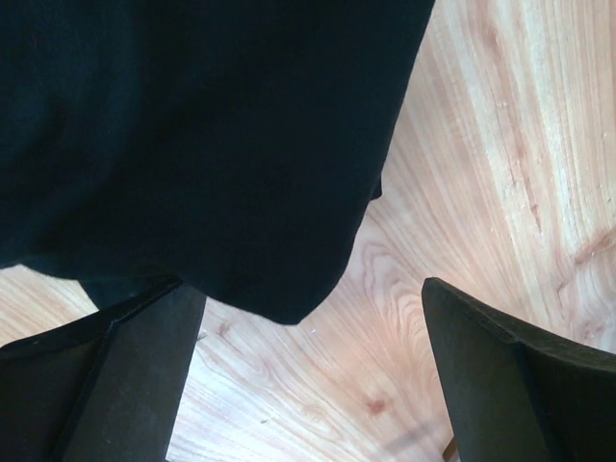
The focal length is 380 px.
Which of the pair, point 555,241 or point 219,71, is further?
point 555,241

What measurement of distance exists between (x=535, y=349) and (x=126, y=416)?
0.09 m

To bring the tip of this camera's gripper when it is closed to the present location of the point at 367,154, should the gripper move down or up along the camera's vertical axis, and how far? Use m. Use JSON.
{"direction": "up", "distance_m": 0.050}

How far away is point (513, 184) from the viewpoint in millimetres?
182

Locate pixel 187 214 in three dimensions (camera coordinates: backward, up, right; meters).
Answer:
(-0.141, 0.008, -0.047)

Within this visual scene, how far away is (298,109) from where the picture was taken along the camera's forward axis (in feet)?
0.44

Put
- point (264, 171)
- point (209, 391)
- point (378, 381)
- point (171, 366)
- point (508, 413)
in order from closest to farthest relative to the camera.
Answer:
point (508, 413), point (171, 366), point (264, 171), point (209, 391), point (378, 381)

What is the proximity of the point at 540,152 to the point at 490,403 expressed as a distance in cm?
13.3

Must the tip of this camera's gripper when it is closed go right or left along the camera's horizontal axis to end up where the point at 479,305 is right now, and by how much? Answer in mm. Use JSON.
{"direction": "right", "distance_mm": 49}

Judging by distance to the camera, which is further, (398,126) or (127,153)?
(398,126)

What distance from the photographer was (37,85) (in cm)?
11.3

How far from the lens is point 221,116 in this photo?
0.13m

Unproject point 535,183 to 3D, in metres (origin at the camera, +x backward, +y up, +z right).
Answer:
(-0.185, 0.025, 0.110)

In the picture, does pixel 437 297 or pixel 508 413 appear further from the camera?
pixel 437 297

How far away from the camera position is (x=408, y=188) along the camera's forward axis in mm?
167

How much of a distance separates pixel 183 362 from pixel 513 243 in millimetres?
175

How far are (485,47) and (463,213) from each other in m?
0.07

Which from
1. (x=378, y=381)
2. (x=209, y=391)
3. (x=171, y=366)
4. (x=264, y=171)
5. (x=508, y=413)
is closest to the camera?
(x=508, y=413)

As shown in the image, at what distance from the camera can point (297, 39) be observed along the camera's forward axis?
0.12 m

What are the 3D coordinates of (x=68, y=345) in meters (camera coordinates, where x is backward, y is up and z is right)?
(-0.074, -0.022, -0.049)

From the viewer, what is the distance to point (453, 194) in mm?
175

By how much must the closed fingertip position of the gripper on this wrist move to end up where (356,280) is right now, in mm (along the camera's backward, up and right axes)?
(-37, -4, 22)

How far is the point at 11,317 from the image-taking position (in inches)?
5.81

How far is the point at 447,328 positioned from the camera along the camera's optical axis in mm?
122

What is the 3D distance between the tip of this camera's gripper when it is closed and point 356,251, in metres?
0.04

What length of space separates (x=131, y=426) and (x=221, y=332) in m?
0.09
